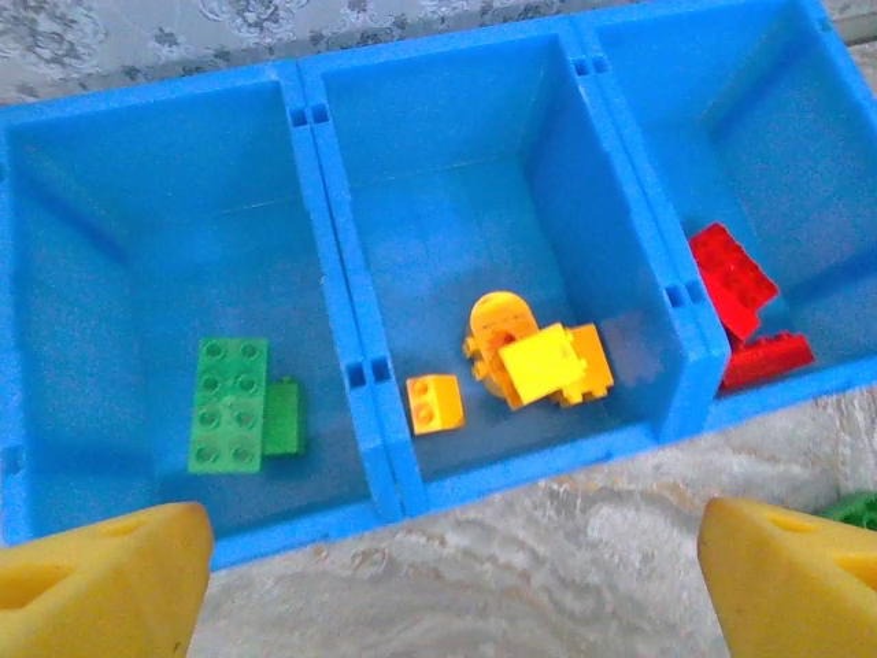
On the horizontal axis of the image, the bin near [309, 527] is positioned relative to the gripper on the left.
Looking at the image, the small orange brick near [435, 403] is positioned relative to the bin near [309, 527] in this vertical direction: up.
